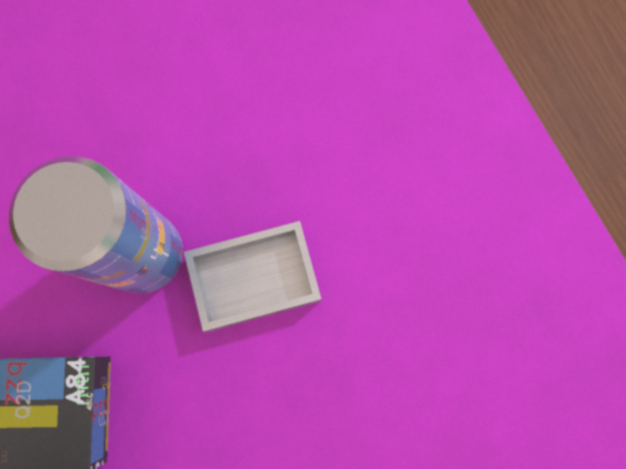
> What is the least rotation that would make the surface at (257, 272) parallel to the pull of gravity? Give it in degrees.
90 degrees
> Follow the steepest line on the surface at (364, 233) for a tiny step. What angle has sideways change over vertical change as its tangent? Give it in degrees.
90 degrees
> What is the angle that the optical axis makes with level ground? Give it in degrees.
80 degrees
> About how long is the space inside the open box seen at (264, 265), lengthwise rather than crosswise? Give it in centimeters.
6.6 cm
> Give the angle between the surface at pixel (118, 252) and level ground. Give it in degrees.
90 degrees
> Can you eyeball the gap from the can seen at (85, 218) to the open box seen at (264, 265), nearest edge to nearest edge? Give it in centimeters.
0.4 cm
